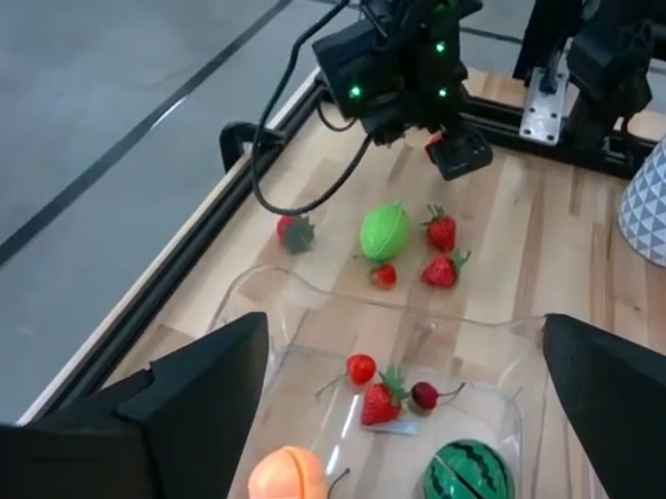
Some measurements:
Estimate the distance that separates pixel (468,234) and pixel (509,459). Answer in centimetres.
23.8
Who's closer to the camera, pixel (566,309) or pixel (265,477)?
pixel (265,477)
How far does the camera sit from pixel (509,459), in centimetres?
34.6
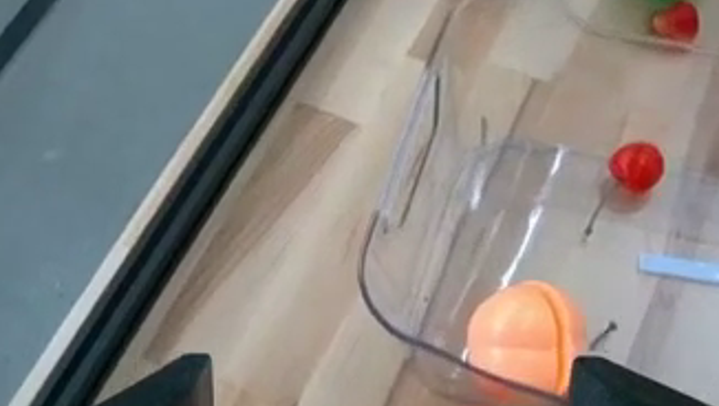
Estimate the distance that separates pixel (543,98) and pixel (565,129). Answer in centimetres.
2.3
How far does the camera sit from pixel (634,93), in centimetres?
40.7
